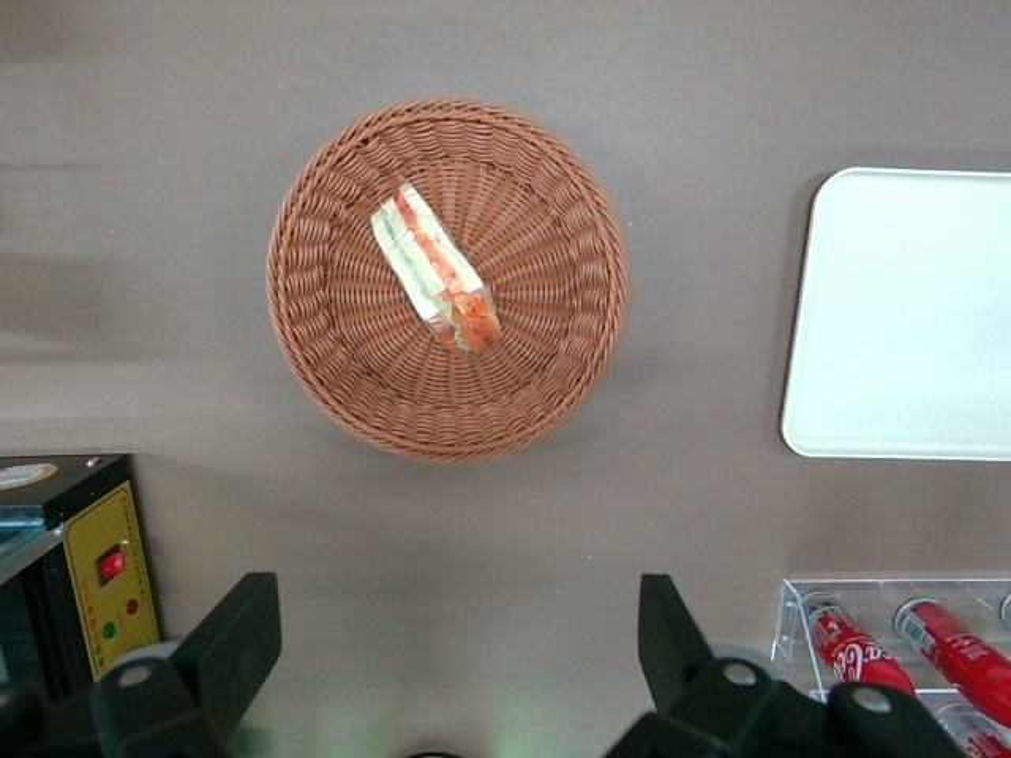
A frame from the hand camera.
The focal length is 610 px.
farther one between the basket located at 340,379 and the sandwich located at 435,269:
the basket
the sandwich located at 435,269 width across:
5.1 cm
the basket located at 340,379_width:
29.3 cm
